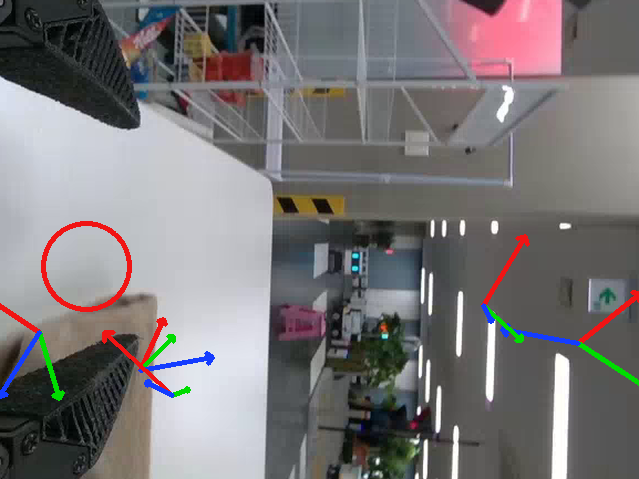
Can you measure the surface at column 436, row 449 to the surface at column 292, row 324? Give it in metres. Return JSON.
{"result_m": 6.92}
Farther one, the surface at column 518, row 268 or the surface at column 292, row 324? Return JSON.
{"result": "surface at column 518, row 268"}
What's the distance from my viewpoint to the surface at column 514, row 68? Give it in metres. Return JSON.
{"result_m": 2.25}
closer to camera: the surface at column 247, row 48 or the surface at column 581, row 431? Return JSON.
{"result": "surface at column 247, row 48"}
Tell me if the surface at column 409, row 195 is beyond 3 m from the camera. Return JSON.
{"result": false}
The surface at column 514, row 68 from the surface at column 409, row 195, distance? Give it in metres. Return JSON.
{"result_m": 0.87}
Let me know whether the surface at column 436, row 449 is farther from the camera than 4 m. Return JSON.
{"result": true}
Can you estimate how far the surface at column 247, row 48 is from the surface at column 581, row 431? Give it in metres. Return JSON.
{"result_m": 3.88}
